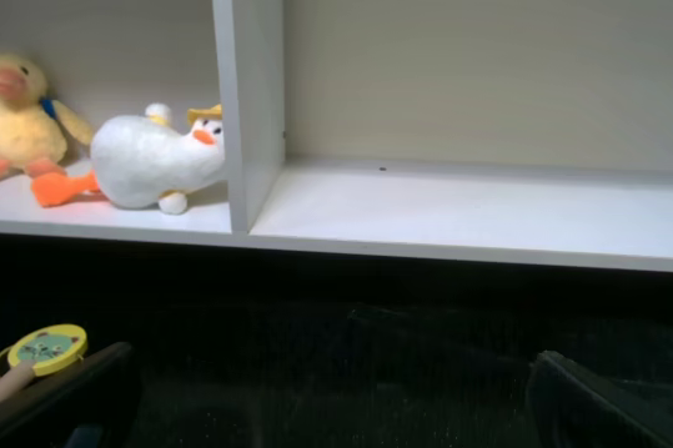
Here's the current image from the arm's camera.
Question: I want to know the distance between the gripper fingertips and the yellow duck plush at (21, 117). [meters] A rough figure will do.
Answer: Around 0.42 meters to the yellow duck plush at (21, 117).

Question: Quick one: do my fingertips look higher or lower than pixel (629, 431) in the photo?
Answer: In the photo, the fingertips appear higher than pixel (629, 431).

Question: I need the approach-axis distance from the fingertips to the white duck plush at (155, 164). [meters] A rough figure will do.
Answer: 0.22 meters or so.

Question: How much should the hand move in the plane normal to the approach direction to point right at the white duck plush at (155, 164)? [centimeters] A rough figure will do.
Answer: To line the gripper up with the white duck plush at (155, 164) in its own frame, it should move 14 centimeters left and 3 centimeters down.

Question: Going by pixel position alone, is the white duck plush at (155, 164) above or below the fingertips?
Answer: In the picture, the white duck plush at (155, 164) is above the fingertips.

